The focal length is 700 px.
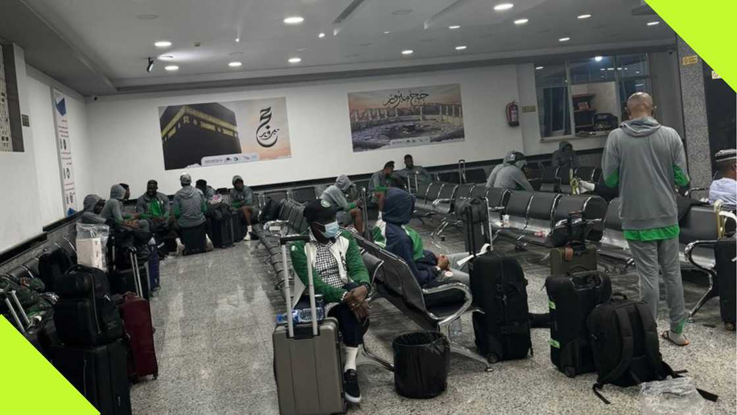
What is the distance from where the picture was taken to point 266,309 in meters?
7.16

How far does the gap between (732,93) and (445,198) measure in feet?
15.7

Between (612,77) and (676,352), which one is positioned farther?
(612,77)

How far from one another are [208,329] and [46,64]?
586cm

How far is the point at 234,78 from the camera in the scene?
49.6 ft

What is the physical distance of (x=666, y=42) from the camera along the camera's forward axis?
1708 centimetres

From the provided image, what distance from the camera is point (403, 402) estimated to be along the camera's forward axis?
4027 millimetres

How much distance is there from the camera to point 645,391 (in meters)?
3.32

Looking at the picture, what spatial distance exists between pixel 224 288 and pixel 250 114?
784 centimetres

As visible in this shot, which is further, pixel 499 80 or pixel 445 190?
pixel 499 80

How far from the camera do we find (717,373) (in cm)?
398

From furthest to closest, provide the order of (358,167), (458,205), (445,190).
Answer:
(358,167) > (445,190) > (458,205)

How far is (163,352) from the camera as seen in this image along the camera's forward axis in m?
5.80

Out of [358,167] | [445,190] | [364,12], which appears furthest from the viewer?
[358,167]

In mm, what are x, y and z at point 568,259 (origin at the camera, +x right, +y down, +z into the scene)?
(1710, 441, 6004)

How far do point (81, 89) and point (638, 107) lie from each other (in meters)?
12.1

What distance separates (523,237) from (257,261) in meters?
4.54

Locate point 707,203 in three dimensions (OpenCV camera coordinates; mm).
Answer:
(2900, -37, 6016)

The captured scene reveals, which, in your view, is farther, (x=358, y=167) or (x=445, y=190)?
(x=358, y=167)

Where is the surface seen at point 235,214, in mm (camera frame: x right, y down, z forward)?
(-2642, 137, 13953)

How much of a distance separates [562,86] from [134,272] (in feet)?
45.0

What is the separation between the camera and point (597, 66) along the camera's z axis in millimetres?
18469

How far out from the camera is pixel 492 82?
17.3m
